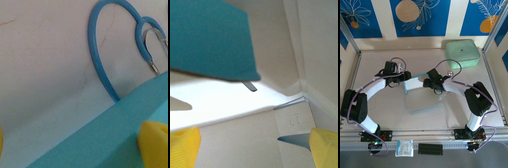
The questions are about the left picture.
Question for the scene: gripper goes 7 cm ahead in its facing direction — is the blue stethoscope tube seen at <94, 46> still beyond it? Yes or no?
Yes
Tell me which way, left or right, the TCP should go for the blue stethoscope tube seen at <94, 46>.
Hmm, right.
